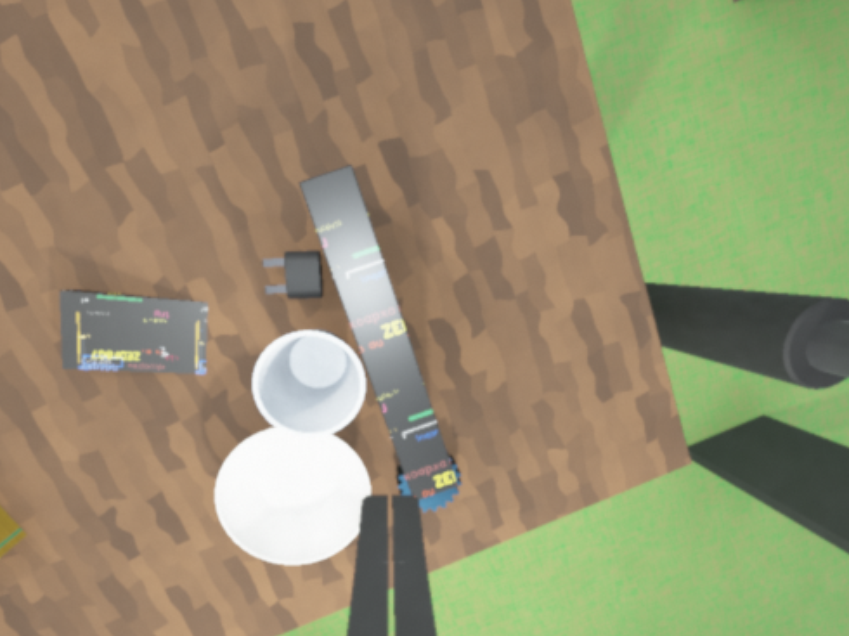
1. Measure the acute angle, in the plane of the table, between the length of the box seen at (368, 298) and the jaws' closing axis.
72°.
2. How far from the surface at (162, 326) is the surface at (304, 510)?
211 mm.
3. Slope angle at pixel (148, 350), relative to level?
10°.
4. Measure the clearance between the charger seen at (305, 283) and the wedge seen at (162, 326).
54 mm.
